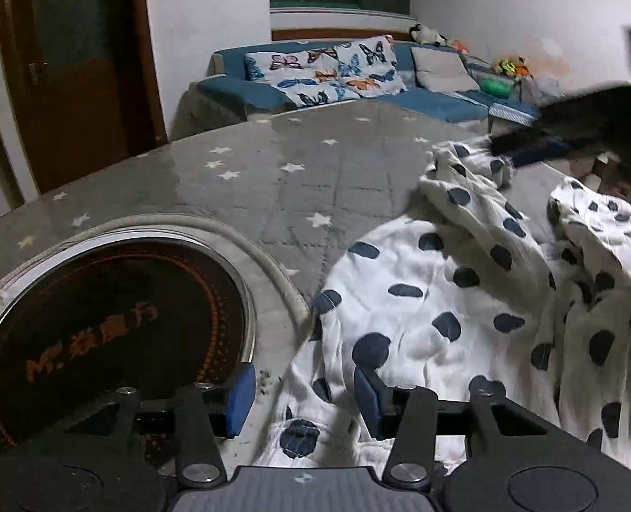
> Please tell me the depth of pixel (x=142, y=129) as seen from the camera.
1.98 m
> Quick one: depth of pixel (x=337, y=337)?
0.19 m
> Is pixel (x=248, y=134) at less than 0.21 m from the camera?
no
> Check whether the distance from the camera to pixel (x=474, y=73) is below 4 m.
yes
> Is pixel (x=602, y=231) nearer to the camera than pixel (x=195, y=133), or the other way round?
pixel (x=602, y=231)
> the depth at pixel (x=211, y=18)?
1.70 m
